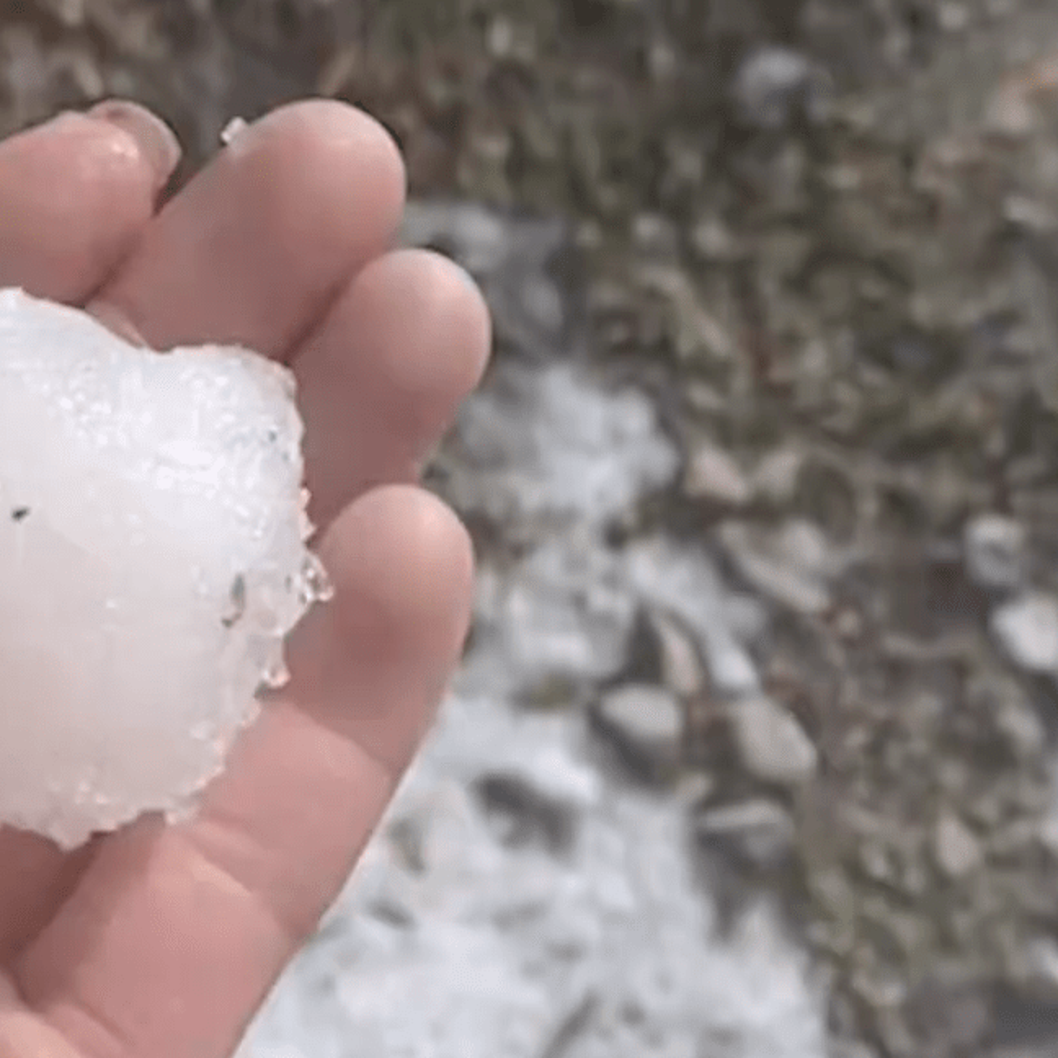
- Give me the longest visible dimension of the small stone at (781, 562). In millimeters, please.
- around 32 mm
